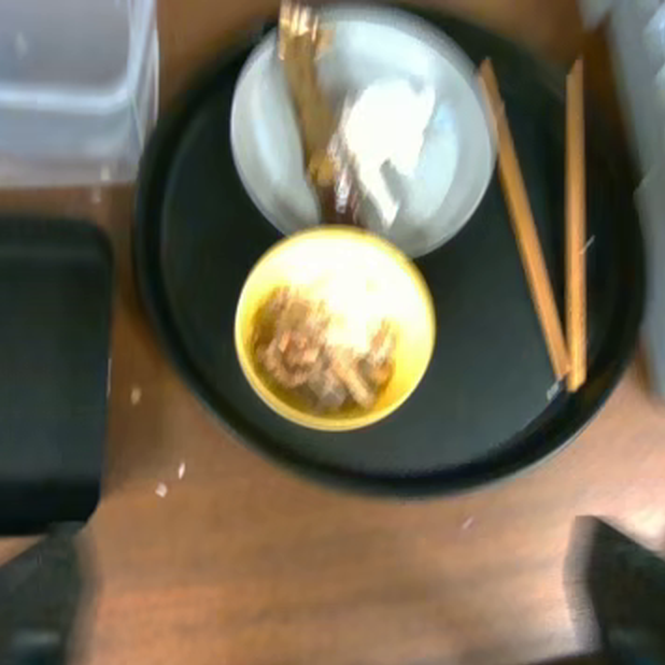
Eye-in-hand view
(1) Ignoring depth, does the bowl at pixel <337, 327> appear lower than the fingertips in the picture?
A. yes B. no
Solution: B
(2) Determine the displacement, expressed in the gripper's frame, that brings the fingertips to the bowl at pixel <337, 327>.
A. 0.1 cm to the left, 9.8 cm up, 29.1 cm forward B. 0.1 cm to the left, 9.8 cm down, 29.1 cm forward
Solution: B
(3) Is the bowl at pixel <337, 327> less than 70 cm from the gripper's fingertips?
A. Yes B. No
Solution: A
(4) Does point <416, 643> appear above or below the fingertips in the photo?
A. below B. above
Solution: A
